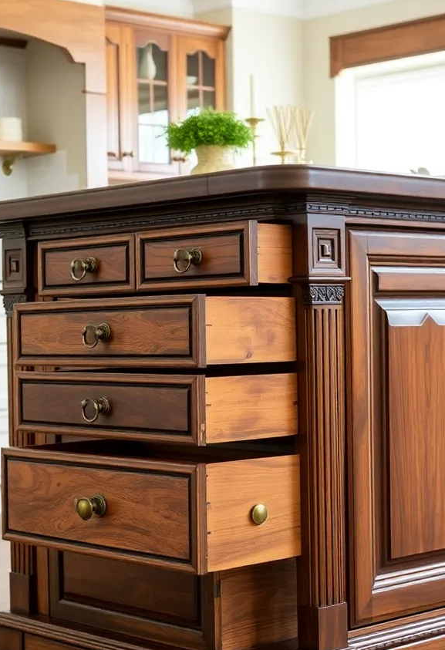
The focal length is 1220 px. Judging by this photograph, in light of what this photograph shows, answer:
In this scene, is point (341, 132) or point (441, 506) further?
point (341, 132)

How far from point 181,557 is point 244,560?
0.09m

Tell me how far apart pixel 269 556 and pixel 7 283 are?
0.80 m

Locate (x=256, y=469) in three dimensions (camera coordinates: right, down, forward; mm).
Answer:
(49, 207, 1750)

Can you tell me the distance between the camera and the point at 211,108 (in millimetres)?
6276

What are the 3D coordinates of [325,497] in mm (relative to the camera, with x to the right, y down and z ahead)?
(153, 256, 1807)

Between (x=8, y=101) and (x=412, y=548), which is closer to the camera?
(x=412, y=548)

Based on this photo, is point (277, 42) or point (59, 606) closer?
point (59, 606)

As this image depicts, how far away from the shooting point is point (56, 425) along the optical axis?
2.00 meters

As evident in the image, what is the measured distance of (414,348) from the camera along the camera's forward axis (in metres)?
1.98

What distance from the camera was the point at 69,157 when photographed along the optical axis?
211 inches

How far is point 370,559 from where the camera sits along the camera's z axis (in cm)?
189

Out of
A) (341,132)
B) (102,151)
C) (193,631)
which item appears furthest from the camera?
(341,132)

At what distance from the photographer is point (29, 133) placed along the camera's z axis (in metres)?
5.61

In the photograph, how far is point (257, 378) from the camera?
177 centimetres

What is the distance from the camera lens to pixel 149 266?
6.35 feet

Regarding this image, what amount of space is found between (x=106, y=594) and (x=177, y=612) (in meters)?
0.19

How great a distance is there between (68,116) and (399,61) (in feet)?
6.00

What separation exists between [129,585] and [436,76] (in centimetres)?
468

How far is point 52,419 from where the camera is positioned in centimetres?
202

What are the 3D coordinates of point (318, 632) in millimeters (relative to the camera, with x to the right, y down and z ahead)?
(142, 452, 1783)

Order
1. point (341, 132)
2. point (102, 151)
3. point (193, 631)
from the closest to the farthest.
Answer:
point (193, 631), point (102, 151), point (341, 132)

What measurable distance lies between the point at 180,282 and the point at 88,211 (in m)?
0.29
